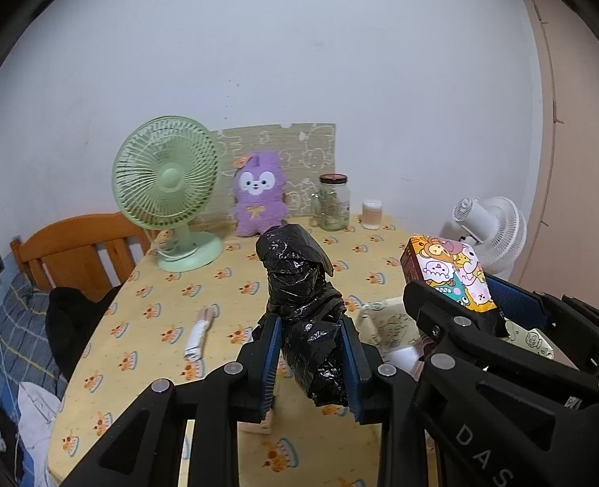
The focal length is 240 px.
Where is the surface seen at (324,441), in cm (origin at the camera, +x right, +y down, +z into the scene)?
(2.4, 20.1, 18.7)

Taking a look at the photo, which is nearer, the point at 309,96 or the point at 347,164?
the point at 309,96

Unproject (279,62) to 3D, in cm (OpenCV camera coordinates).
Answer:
(-5.8, -49.6, 52.8)

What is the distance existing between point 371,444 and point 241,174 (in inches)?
24.29

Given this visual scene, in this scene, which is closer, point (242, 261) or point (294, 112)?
point (242, 261)

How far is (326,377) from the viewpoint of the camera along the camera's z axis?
0.098m

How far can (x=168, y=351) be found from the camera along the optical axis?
0.296 meters

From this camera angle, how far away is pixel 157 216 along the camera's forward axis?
1.298ft

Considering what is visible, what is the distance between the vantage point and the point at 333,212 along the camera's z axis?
2.035 feet

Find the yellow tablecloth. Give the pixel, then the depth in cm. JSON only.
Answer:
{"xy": [225, 268], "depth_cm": 49.7}

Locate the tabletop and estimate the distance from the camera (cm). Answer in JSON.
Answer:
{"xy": [210, 284], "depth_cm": 44.6}

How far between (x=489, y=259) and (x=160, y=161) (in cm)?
90.0

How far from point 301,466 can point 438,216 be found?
2.884 ft

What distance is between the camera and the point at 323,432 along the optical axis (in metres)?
0.197

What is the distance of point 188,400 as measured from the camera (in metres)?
0.062

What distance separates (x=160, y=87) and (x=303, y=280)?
720 mm

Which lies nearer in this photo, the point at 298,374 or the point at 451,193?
the point at 298,374

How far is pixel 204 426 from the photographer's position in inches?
1.86

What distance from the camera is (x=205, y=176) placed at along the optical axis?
0.433 metres
